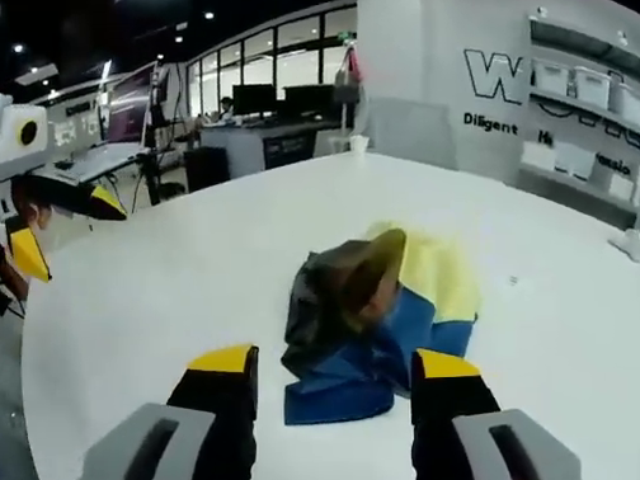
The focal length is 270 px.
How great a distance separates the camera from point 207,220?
49.6 cm

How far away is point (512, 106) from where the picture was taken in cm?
169.2

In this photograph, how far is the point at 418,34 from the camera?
1.769 metres

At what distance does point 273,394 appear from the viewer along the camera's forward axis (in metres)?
0.201

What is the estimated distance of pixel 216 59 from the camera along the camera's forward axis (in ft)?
15.028

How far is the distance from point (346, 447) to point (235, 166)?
2.529 meters

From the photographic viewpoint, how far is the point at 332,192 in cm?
62.4

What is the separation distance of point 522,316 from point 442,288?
149mm

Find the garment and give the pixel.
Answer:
[370, 315]

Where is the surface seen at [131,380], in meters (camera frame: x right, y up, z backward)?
(-0.186, -0.140, -0.189)

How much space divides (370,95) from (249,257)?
2.464 metres

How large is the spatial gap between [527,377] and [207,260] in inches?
17.11

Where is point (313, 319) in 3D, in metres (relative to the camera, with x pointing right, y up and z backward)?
(-0.007, -0.076, -0.250)

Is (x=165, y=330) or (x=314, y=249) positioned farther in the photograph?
(x=314, y=249)

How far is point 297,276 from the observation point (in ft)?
1.087

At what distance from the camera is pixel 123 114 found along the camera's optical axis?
1.902ft

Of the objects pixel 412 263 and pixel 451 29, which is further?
pixel 451 29
